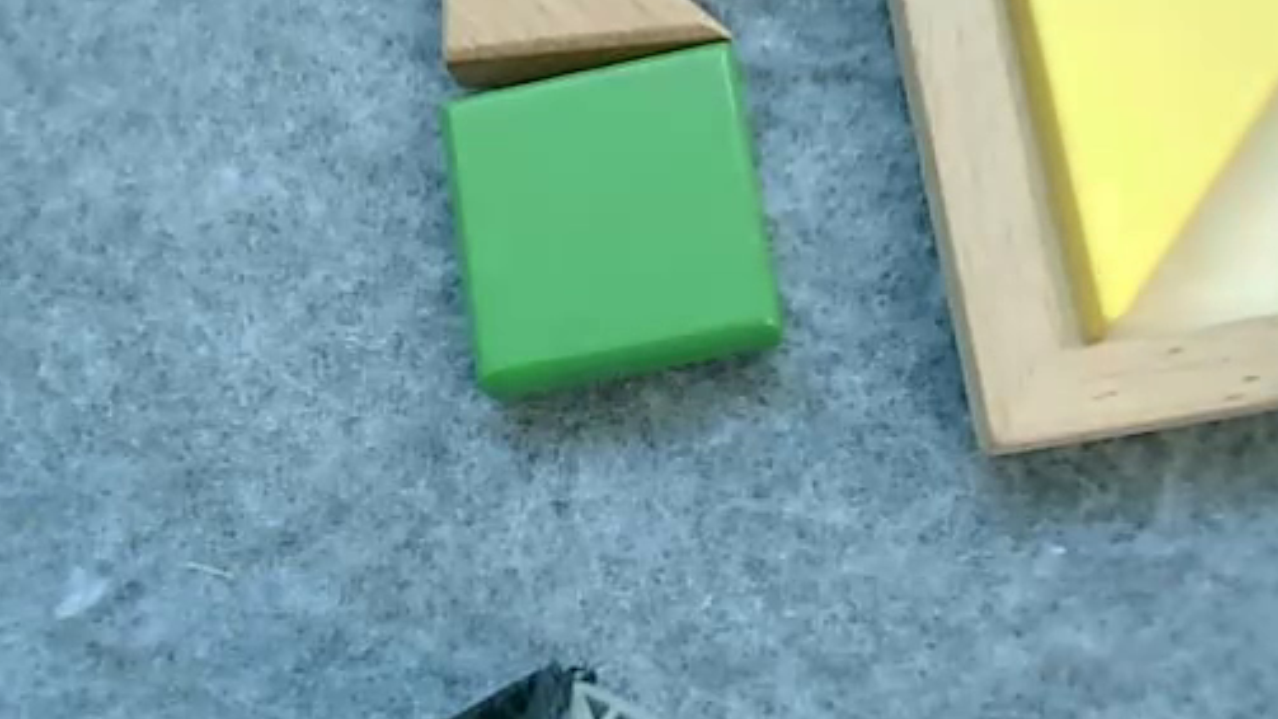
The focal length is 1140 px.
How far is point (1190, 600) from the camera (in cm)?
12.5
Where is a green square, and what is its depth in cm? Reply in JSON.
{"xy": [616, 252], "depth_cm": 12.8}
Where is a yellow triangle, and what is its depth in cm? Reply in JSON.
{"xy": [1164, 21], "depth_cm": 12.1}
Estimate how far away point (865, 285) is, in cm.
13.4
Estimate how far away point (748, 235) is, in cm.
12.7
